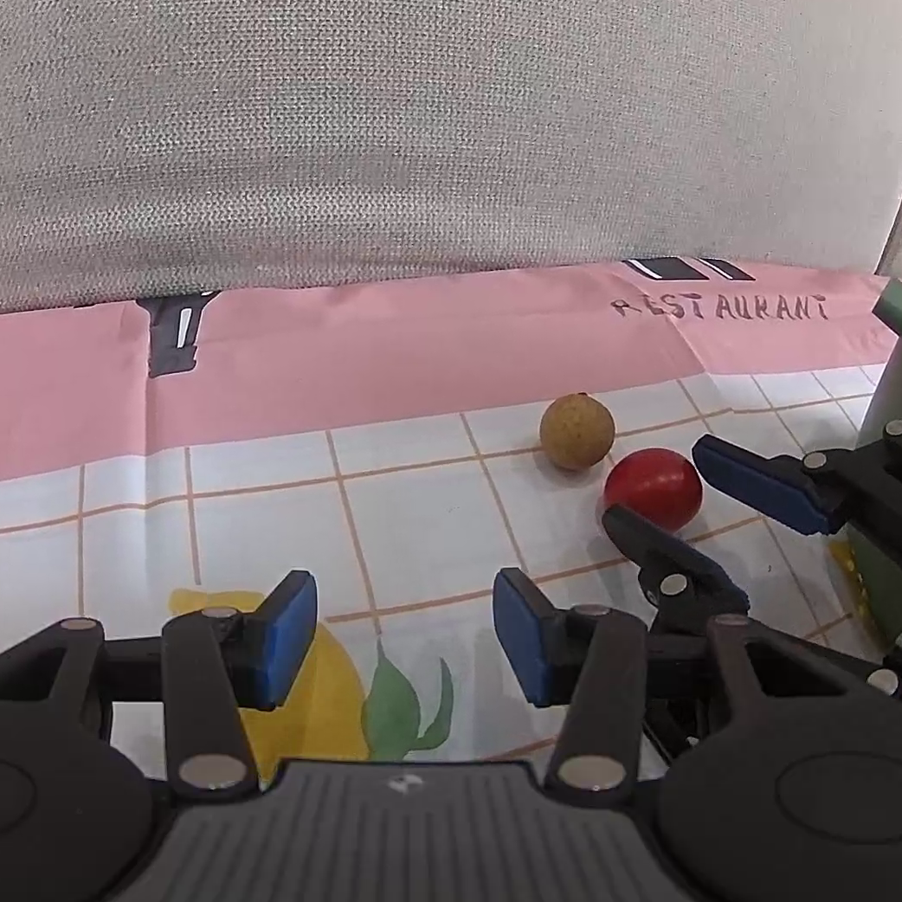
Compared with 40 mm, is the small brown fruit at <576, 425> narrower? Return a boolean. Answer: True
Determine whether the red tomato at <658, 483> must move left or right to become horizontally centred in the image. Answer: Left
